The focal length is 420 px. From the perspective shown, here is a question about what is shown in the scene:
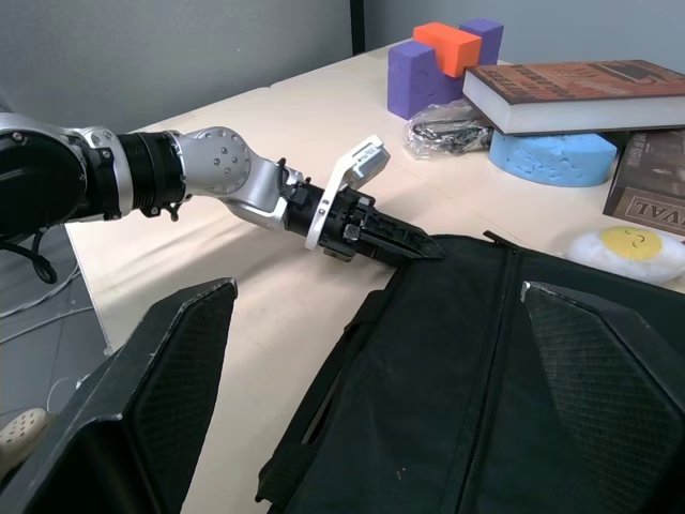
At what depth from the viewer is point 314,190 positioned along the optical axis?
0.38 meters

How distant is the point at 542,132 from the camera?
1.575 feet

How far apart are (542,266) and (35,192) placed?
358 mm

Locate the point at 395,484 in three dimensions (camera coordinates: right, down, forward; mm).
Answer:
(29, 121, 219)

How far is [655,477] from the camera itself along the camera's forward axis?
0.200 ft

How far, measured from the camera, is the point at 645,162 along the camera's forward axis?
17.54 inches

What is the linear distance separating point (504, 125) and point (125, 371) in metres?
0.50

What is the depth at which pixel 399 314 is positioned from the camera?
1.018 ft

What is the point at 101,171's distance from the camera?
0.28m

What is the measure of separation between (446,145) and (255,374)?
38.5cm

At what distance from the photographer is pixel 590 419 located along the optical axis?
76 mm

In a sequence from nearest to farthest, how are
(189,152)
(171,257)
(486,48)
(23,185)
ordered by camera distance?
1. (23,185)
2. (189,152)
3. (171,257)
4. (486,48)

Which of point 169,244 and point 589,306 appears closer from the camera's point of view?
point 589,306

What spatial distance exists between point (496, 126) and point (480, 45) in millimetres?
169

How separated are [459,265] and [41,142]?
0.30 meters

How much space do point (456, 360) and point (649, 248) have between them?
20.5 cm

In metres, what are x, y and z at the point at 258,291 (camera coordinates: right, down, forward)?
(-0.075, 0.033, 0.384)

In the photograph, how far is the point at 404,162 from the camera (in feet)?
1.78

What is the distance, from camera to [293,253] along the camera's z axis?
1.379 ft

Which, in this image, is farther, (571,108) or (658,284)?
(571,108)

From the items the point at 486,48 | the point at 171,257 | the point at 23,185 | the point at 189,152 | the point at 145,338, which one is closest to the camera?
the point at 145,338

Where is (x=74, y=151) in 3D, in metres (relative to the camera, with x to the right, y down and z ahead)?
(-0.163, -0.064, 0.255)
